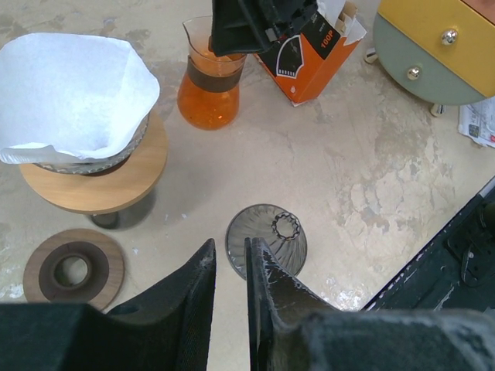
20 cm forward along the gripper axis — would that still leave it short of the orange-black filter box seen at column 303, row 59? Yes
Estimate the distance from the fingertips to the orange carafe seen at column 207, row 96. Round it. Approximately 31 cm
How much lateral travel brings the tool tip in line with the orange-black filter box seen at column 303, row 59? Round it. Right 8 cm
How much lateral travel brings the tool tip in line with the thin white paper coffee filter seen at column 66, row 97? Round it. Left 13 cm
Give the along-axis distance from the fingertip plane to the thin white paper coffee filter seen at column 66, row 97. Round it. Approximately 13 cm
